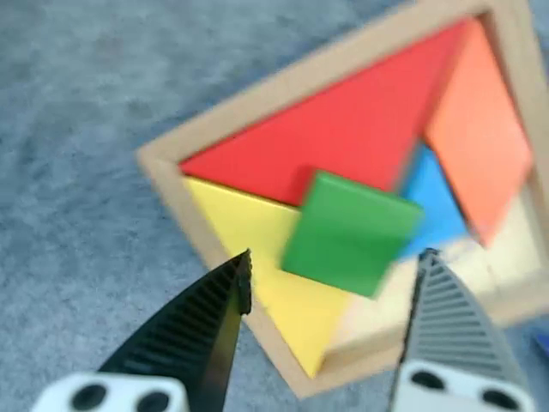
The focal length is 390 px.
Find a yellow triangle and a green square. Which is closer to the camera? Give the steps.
Yellow triangle: pixel (305, 308), depth ≈ 14.1 cm
Green square: pixel (353, 227), depth ≈ 11.9 cm
Depths: 11.9 < 14.1
Closer to the camera: green square
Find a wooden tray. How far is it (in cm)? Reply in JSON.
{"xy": [508, 276], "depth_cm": 14.2}
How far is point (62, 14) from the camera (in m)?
0.117
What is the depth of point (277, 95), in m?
0.115
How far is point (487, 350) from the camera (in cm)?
8.0
